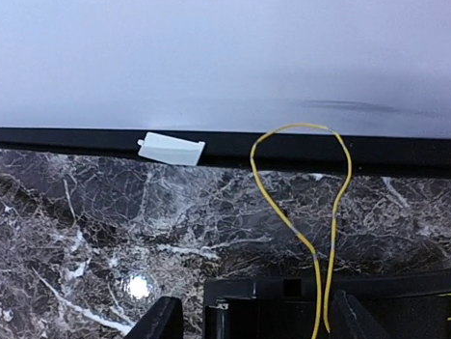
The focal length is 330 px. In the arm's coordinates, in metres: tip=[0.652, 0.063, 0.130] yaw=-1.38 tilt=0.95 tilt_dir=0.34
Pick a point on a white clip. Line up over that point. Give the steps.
White clip: pixel (172, 151)
Where the gripper would land: (292, 309)
Offset right in the picture: about -0.098 m
Offset up in the picture: about 0.127 m
Picture right, in the arm's axes = (cos(yaw), sin(yaw)) = (cos(-1.38), sin(-1.38)) = (0.190, -0.982)
Picture up, in the arm's axes = (-sin(yaw), cos(yaw)) = (0.982, 0.190)
Move = offset right * picture right + offset up * picture up = -0.098 * (0.190, -0.982) + 0.127 * (0.982, 0.190) = (0.106, 0.120) m
New position = tip + move = (0.652, 0.063) + (0.106, 0.120) = (0.758, 0.183) m
Length of the move = sqrt(0.106^2 + 0.120^2) = 0.160 m
Lined up already (within 0.02 m)? 0.160 >= 0.02, so no
